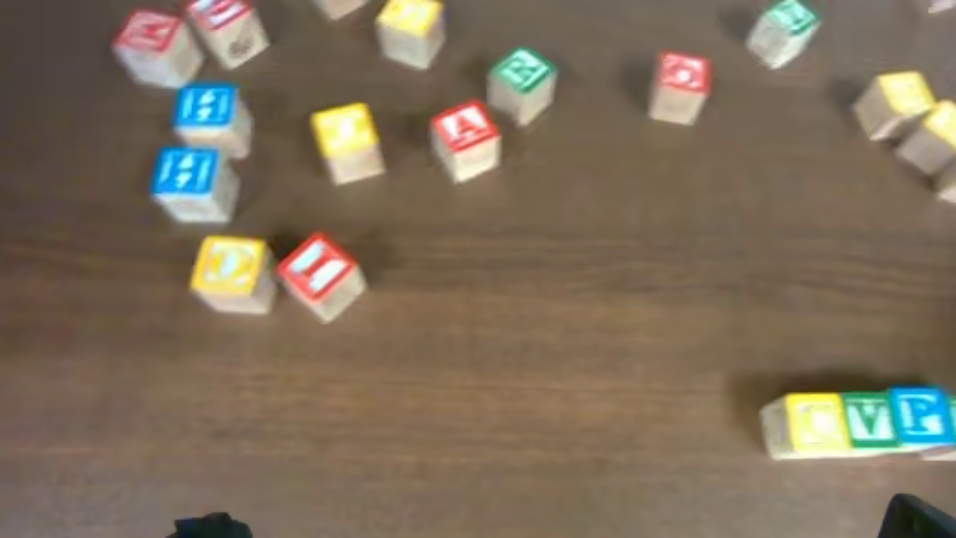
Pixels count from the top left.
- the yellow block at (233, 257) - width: 34mm
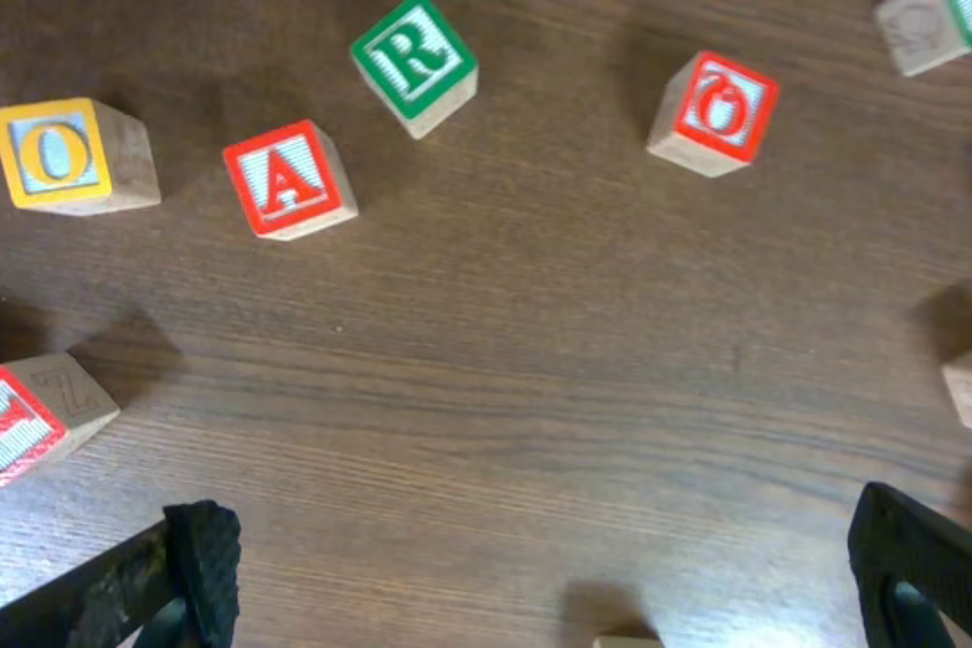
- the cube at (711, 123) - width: 38mm
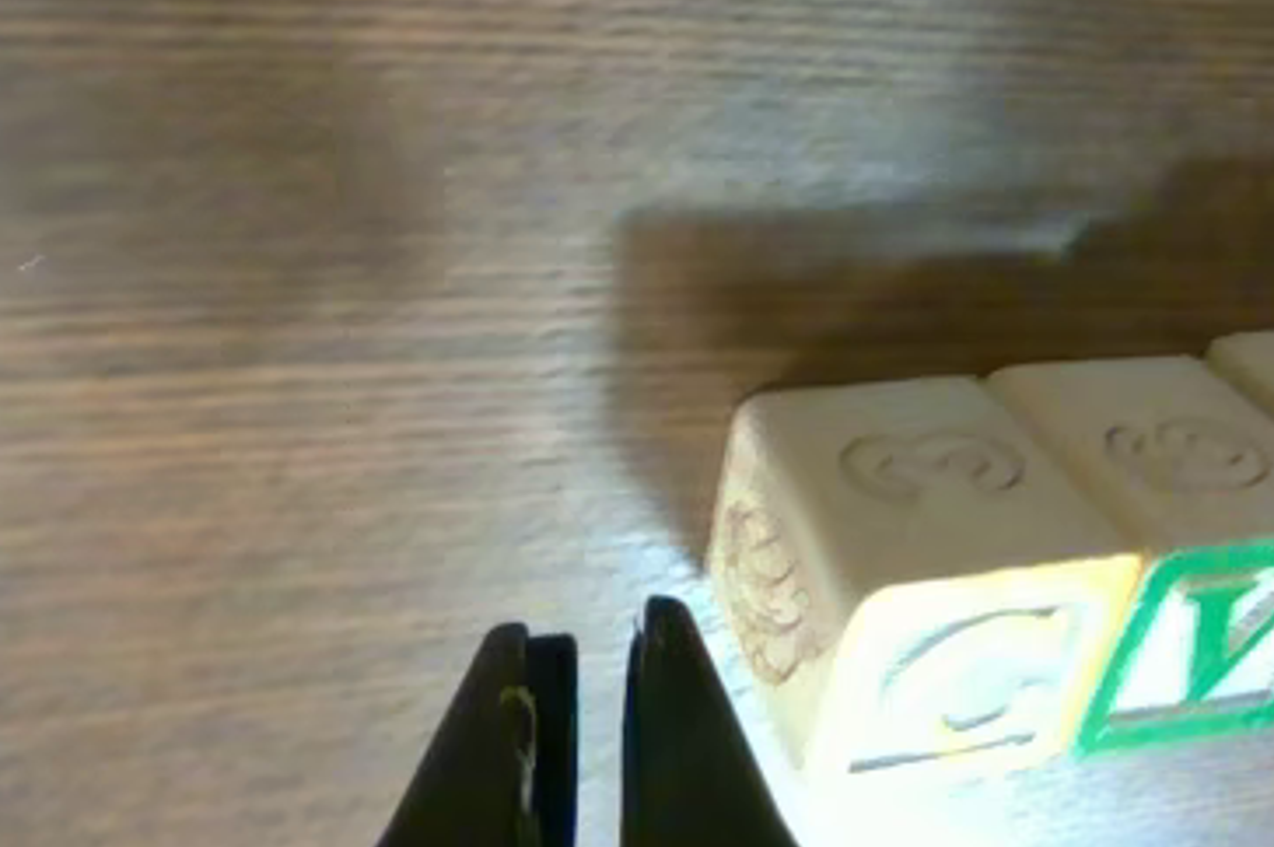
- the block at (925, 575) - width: 43mm
